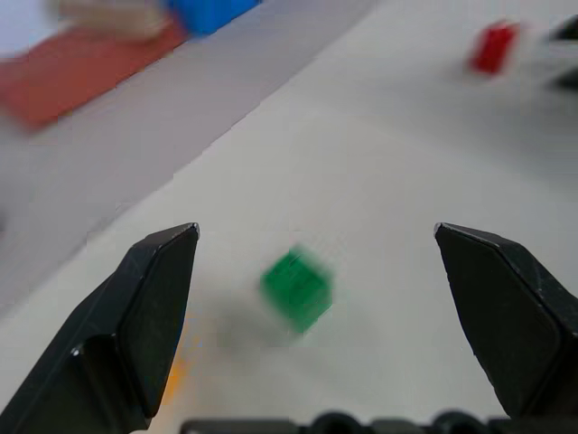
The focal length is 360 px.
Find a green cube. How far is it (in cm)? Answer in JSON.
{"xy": [296, 288], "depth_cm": 20.2}
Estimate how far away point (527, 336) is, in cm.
6.6
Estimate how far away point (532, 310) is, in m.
0.065
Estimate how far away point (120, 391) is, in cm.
6.4
